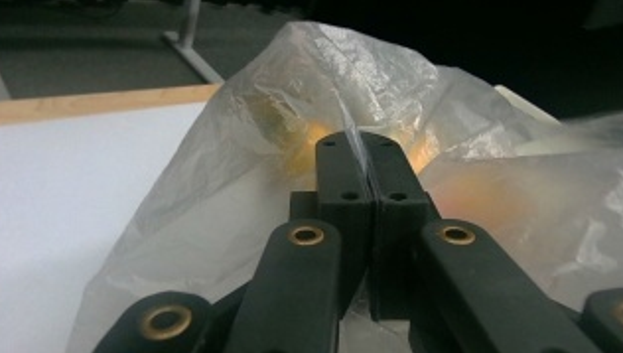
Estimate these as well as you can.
[request] What is the depth value of point [180, 62]? [m]
[reply] 1.91
[request] Of point [273, 24] and point [113, 46], which has the smaller depth?
[reply] point [113, 46]
[request] Checking: how far is point [91, 286] from my camera right now? [m]
[reply] 0.26
